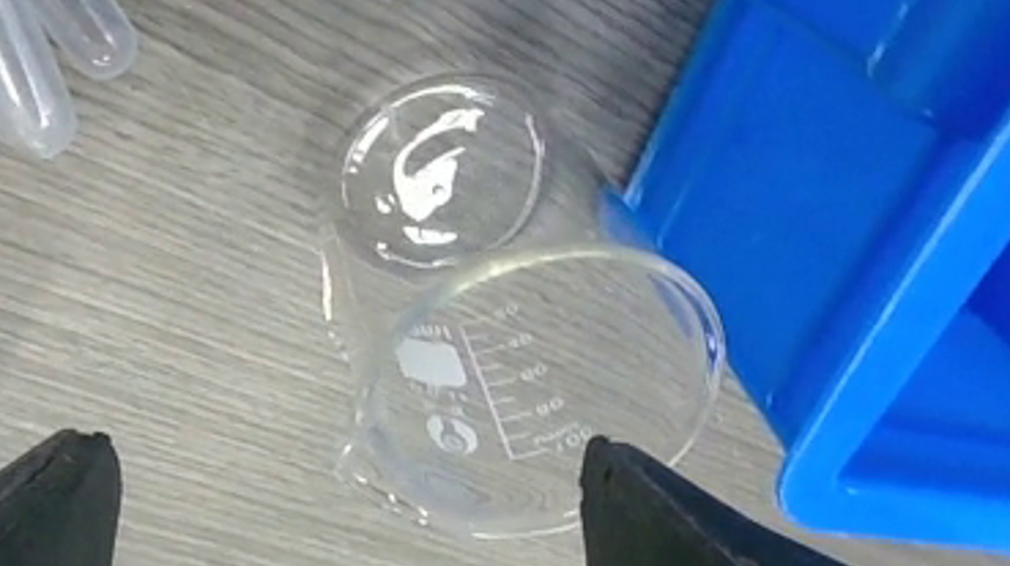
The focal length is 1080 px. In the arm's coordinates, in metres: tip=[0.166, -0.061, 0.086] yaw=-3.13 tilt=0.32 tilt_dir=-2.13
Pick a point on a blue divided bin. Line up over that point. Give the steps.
Blue divided bin: pixel (942, 168)
Going straight down, the gripper lands at: (278, 200)
Offset right in the picture ≈ 0.076 m
Offset up in the picture ≈ 0.040 m
Picture right, in the arm's axes = (cos(yaw), sin(yaw)) = (cos(-3.13), sin(-3.13)) = (-1.000, -0.012)
Picture up, in the arm's axes = (-sin(yaw), cos(yaw)) = (0.012, -1.000)
Move = offset right × picture right + offset up × picture up = 0.076 × (-1.000, -0.012) + 0.040 × (0.012, -1.000) = (-0.076, -0.041) m
Target = tip + move = (0.166, -0.061) + (-0.076, -0.041) = (0.090, -0.102) m
Length of the move = √((-0.076)² + (-0.041)²) = 0.086 m
Lined up to begin with (within 0.02 m)? 0.086 ≥ 0.02, so no
